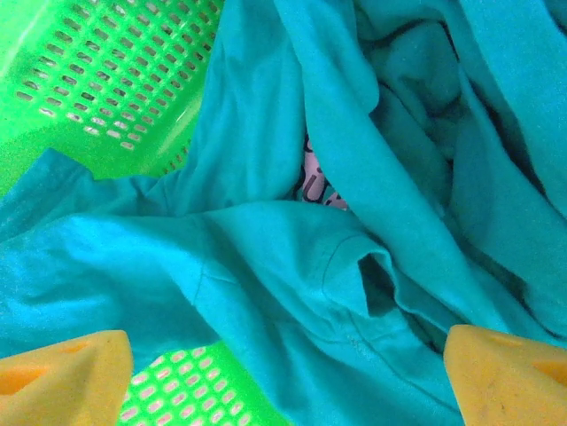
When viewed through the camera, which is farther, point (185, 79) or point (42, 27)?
point (185, 79)

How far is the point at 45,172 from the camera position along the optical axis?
179 millimetres

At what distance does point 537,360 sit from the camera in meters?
0.071

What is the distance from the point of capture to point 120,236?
15.4 centimetres

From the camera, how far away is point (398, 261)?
0.135 metres

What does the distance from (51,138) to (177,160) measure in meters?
0.069

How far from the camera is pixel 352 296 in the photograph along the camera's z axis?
0.129 m

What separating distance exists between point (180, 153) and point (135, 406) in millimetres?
143

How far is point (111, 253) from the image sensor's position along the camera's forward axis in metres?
0.158

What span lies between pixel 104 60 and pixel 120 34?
0.016m

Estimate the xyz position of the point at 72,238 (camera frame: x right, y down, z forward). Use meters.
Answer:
(-0.097, 0.011, 0.157)

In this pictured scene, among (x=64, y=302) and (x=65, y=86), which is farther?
(x=65, y=86)

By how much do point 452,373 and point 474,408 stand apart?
11 mm

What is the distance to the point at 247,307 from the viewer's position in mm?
157

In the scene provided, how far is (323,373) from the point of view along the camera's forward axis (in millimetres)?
151

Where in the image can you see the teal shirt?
(266, 266)

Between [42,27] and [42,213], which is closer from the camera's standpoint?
[42,27]

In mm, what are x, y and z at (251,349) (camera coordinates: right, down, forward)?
(-15, 60, 152)
